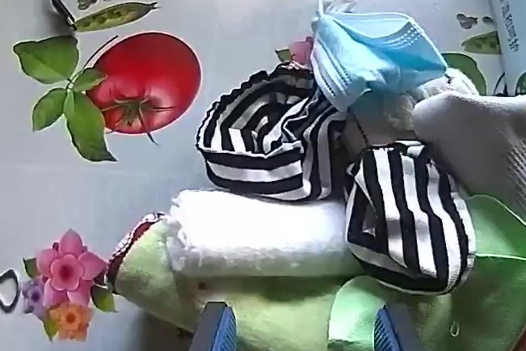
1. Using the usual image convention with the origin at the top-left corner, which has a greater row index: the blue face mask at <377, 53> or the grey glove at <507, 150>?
the grey glove
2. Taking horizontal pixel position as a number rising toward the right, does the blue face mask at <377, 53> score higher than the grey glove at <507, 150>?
no
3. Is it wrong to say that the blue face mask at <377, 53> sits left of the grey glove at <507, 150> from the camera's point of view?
no
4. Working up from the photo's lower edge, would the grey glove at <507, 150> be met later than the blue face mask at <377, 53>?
no
